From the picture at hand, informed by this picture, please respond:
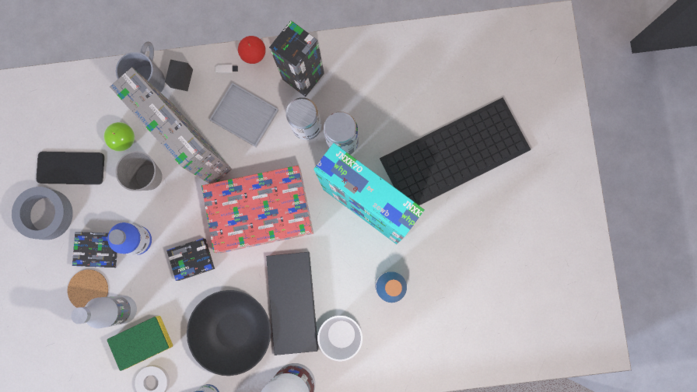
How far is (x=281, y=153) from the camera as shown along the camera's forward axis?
1.520 m

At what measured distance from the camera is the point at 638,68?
2272mm

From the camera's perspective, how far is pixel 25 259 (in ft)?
4.939

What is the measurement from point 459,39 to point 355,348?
2.334 ft

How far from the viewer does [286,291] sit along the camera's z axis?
4.756ft

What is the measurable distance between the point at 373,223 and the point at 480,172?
0.274 m

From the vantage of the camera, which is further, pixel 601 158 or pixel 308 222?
pixel 601 158

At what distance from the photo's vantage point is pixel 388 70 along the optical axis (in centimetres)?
153.6

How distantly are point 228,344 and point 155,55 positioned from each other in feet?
2.168

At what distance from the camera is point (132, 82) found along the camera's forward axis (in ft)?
4.163

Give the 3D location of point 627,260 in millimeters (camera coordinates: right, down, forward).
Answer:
(887, 204, 2202)

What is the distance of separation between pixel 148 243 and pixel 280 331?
341mm

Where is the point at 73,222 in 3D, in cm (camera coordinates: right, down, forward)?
(-60.1, 5.9, 151.2)

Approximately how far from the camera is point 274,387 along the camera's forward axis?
1217mm

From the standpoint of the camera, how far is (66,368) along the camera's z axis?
1.477 m

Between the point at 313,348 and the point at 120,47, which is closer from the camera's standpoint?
the point at 313,348

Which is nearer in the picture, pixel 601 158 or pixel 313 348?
pixel 313 348

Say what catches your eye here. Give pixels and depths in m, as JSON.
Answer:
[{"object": "tray", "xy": [243, 115], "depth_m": 1.528}, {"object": "keyboard", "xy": [456, 153], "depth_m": 1.497}, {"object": "block", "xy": [179, 75], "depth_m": 1.496}, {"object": "jar", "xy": [341, 131], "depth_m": 1.367}]
